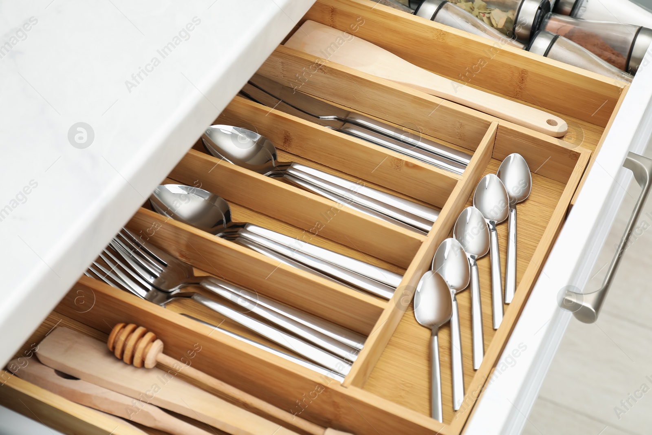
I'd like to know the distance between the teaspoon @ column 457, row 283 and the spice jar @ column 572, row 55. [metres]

It comes to 0.242 metres.

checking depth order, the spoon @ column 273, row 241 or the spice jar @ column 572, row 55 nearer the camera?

The nearer one is the spoon.

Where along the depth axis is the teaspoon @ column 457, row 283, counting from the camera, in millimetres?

Approximately 564 millimetres.

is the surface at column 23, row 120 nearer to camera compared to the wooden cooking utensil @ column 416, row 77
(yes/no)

yes

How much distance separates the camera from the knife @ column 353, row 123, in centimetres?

Around 64.2 centimetres.

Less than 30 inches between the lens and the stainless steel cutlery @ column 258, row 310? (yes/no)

yes

